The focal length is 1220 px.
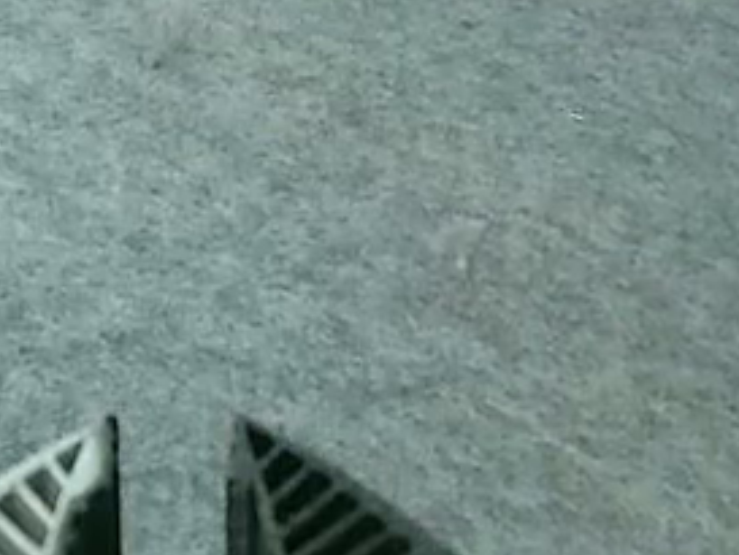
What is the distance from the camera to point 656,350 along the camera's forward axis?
31.3 centimetres

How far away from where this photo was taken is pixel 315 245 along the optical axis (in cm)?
30.9

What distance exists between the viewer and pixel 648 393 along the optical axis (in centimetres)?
30.2

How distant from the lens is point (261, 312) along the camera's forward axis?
290 millimetres

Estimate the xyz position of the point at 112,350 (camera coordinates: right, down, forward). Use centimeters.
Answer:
(-5.8, 1.7, 27.1)

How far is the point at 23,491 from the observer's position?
0.117 meters

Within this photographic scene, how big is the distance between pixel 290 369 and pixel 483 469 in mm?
48

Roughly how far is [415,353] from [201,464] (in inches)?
2.46

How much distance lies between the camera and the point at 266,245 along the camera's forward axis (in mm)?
305

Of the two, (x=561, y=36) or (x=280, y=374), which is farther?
(x=561, y=36)

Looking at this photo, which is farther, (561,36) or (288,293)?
(561,36)

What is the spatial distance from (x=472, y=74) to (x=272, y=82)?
0.212 ft

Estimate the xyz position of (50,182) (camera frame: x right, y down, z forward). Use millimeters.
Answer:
(-81, -24, 302)

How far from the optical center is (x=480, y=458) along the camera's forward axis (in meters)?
0.276

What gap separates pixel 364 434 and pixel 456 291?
54 mm

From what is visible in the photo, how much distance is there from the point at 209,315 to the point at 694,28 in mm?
220

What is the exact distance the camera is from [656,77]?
397 millimetres

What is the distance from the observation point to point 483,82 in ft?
1.227

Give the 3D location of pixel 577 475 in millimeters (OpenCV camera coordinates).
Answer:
(46, 44, 279)

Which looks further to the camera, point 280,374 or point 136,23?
point 136,23

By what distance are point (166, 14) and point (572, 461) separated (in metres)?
0.179
